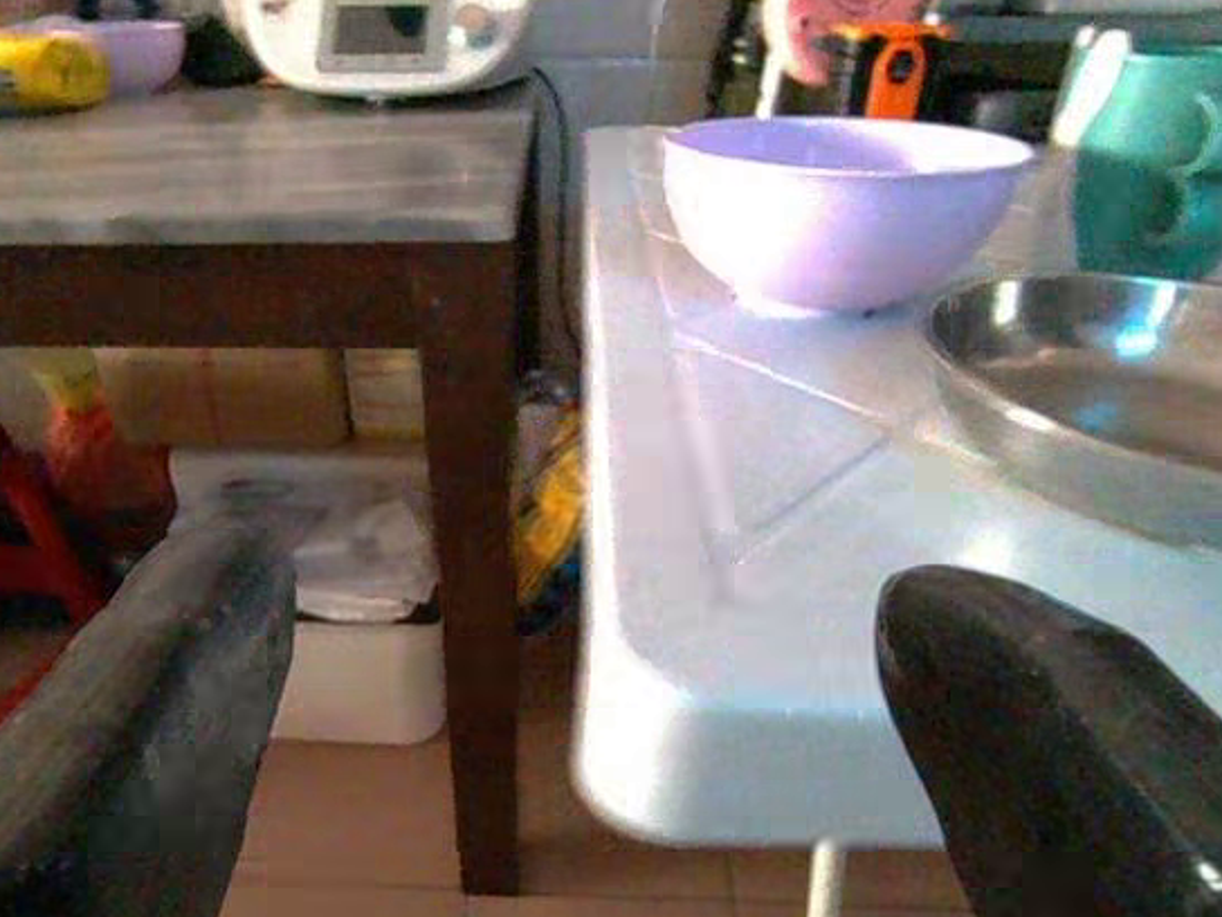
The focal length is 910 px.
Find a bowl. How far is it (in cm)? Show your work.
Location: (847, 203)
Edges: (672, 216), (1000, 216)
Size in pixels = 1000 − 672 = 328 px
Real size ≈ 12.2 cm
Depth = focal length × real size ÷ size in pixels = 910 × 12.2 ÷ 328 = 33.8 cm
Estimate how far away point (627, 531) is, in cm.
23.7
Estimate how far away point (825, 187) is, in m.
0.313
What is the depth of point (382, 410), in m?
1.153
